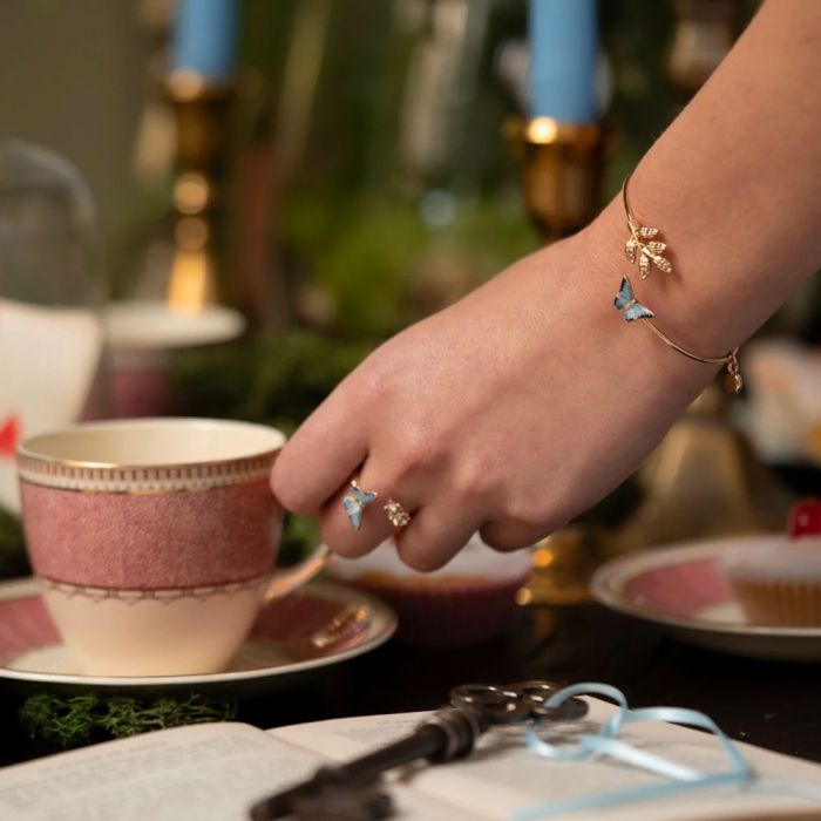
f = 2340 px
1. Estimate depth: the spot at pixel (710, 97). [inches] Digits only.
26
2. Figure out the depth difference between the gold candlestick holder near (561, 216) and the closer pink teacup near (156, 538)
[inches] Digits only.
6
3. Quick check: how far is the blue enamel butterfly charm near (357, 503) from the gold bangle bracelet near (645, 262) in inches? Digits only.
5
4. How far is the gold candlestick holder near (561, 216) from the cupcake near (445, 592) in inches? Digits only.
6
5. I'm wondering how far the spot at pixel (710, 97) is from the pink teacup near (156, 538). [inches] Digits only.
8
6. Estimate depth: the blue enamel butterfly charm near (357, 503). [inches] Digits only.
28
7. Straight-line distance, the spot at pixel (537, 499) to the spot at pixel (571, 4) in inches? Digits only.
9
